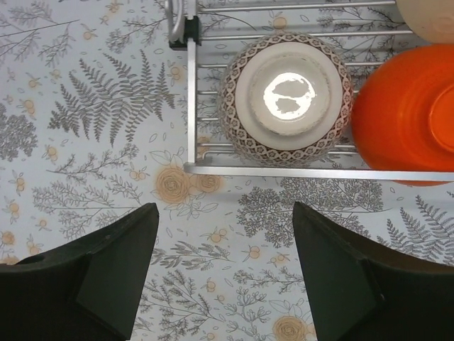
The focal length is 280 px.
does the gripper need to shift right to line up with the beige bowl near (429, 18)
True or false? True
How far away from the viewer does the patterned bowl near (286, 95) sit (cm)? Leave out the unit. 18.3
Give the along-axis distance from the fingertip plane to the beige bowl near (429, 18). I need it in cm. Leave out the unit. 13.6
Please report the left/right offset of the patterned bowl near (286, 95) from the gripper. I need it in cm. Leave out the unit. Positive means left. -4.0
